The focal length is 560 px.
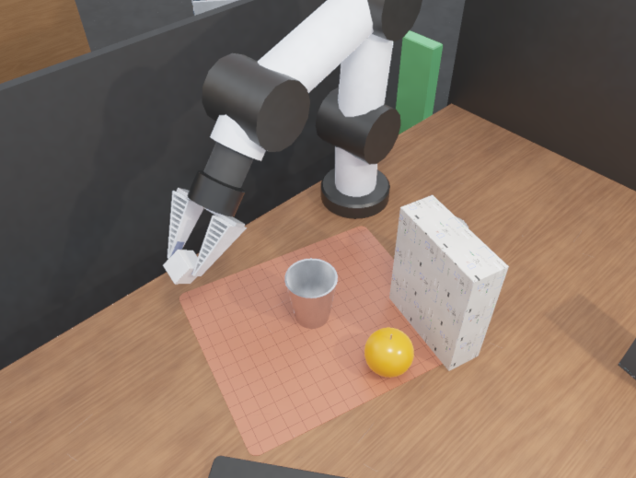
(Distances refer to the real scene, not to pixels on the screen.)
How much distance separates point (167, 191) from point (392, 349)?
0.59 metres

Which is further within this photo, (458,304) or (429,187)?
(429,187)

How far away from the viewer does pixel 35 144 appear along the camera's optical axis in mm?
888

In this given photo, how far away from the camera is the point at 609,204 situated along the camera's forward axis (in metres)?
1.09

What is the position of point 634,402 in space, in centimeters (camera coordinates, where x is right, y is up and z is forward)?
(44.6, -23.1, 78.5)

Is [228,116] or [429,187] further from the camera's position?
[429,187]

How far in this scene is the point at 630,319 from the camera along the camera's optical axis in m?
0.89

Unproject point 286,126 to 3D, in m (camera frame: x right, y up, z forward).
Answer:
(-0.043, 0.154, 0.772)

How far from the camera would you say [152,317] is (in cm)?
90.4

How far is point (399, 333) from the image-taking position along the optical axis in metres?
0.80

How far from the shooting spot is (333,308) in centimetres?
91.1

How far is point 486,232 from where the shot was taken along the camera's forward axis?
1035mm

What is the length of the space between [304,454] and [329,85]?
852mm

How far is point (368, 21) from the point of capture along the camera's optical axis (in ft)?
2.68

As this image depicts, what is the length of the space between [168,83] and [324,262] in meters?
0.44

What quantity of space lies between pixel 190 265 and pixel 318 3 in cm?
64.9

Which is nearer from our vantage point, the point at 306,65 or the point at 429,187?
the point at 306,65
